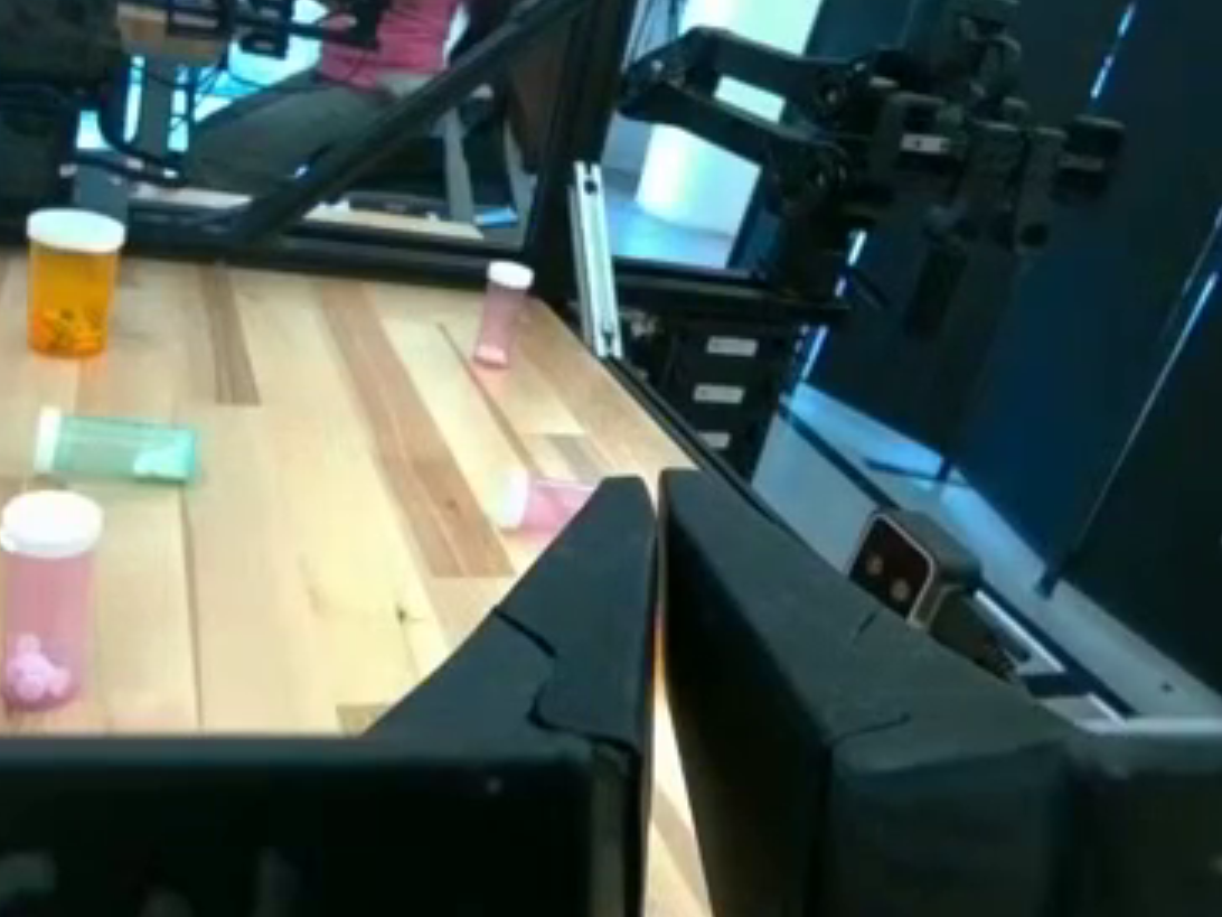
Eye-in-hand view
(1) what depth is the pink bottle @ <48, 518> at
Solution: 12.4 inches.
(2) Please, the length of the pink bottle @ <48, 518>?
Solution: 2.6 inches.
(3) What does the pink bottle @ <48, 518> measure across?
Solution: 0.9 inches.
